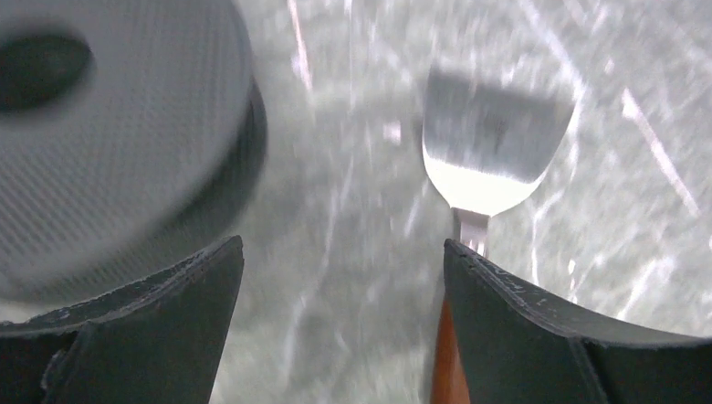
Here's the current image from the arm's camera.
[request] Is pixel column 471, row 285 at a shallower depth than pixel column 280, row 265? True or false?
[reply] True.
[request] Checking: how far is pixel column 364, row 11 from pixel column 280, row 265? Measure in mm.
[reply] Around 200mm.
[request] Need to know how much deeper pixel column 497, row 101 is than pixel column 124, row 366. Measure in mm.
[reply] It's 202mm farther away.
[request] If I'm looking through this camera, how far away is pixel column 449, row 59? Measure in mm.
[reply] Somewhere near 285mm.
[request] From where this photo was taken, how far away is pixel column 256, row 97? Measure in mm.
[reply] Pixel column 256, row 97 sits about 257mm away.
[request] how far away is pixel column 471, row 285 from pixel column 497, row 101
Measure in mm.
[reply] It's about 203mm.
[request] Give me the range from the camera to pixel column 364, row 11. Measure in mm.
[reply] 295mm from the camera.
